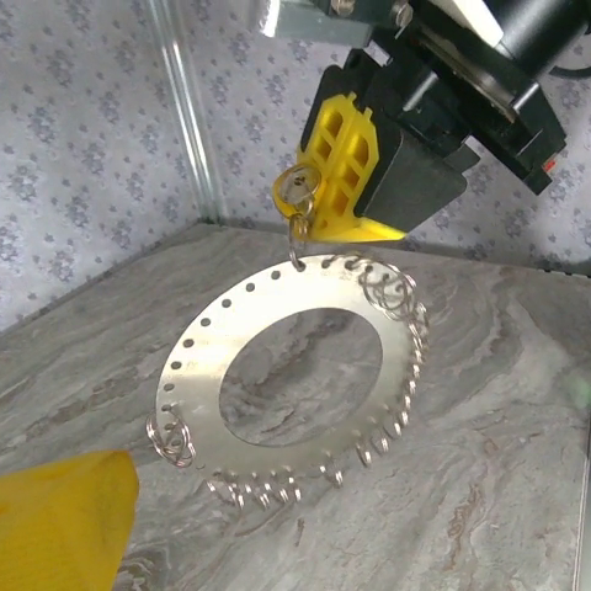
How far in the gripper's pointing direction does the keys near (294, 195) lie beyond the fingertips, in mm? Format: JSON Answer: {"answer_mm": 120}
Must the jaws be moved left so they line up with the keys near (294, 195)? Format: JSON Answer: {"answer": true}
